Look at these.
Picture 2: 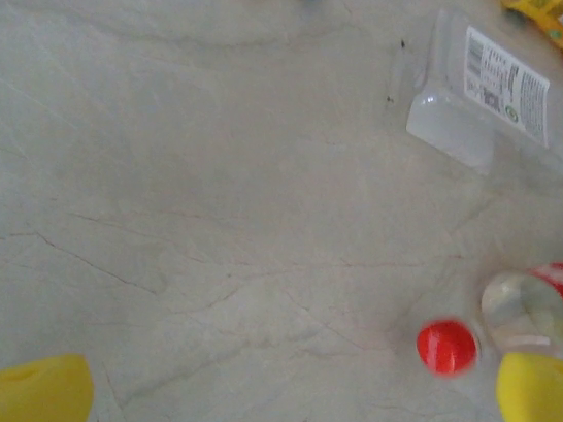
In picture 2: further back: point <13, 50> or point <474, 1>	Point <474, 1>
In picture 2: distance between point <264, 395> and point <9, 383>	15.1 centimetres
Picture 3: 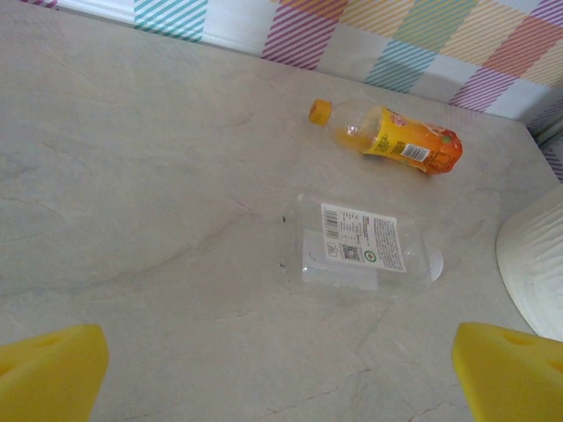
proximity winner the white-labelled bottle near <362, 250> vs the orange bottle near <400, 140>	The white-labelled bottle
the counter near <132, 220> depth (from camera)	31.2 centimetres
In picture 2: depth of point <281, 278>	22.7 centimetres
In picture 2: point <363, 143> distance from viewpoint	27.7 centimetres
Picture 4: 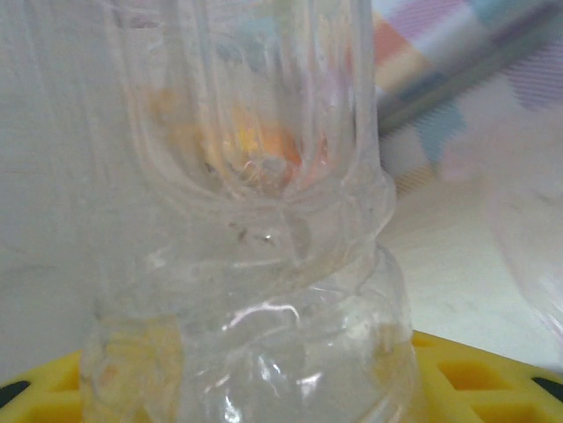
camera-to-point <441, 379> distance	6.3 centimetres
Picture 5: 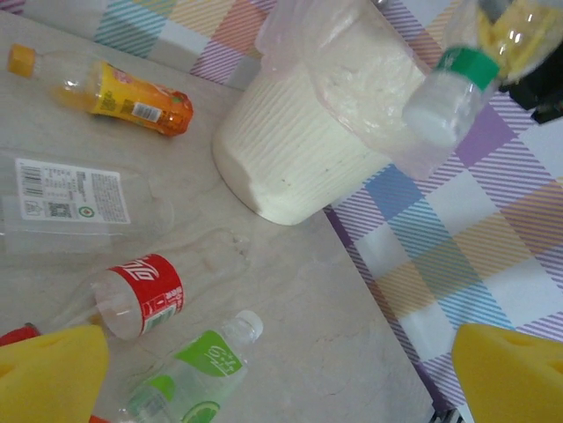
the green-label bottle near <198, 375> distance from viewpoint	26.9 centimetres
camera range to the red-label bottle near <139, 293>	27.1 centimetres
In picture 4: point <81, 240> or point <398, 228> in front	Point <81, 240>
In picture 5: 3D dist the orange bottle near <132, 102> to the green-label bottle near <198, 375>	32.4 centimetres
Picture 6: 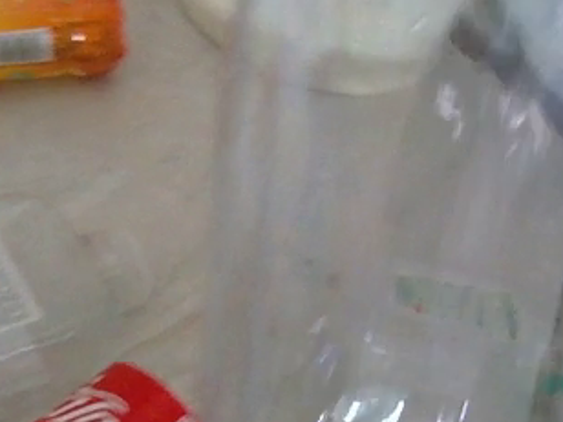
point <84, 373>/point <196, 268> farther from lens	Point <196, 268>
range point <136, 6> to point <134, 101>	10.2 centimetres
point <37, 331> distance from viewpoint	30.0 centimetres
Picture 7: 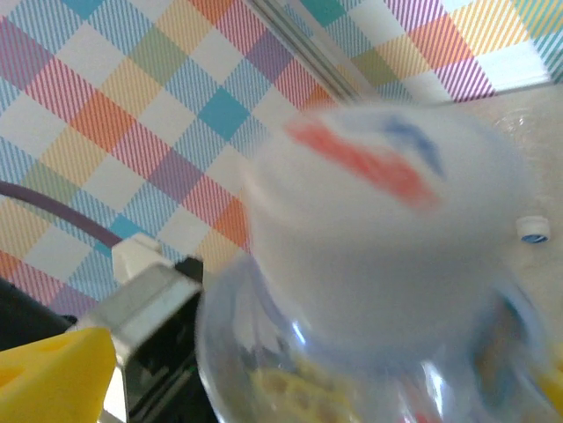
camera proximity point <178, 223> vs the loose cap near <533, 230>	The loose cap near <533, 230>
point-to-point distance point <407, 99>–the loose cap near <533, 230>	47.0 centimetres
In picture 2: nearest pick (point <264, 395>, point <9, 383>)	Point <9, 383>
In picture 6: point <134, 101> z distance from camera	48.1 centimetres
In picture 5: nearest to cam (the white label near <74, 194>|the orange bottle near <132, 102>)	The white label
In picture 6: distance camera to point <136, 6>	54.8 centimetres
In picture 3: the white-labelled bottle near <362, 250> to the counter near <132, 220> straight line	21.1 centimetres
